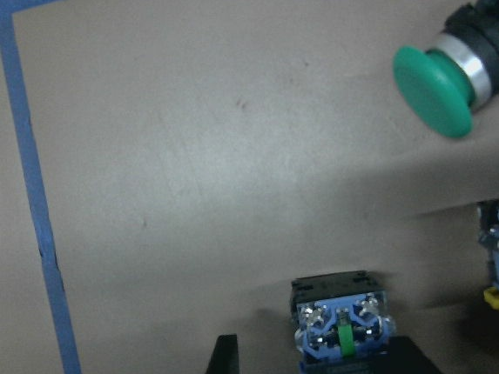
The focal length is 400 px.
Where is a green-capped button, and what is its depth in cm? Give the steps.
Pixel: (432, 83)
Edges: (399, 51), (471, 124)
Span in the image = sqrt((471 - 399)^2 + (124 - 51)^2) = 103 px
Physical span: about 3.5 cm
Distance = focal length * physical span / span in the image = 400 * 3.5 / 103 = 13.6 cm
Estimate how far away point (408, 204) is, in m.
0.170
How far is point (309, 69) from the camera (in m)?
0.171
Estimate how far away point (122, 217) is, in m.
0.192
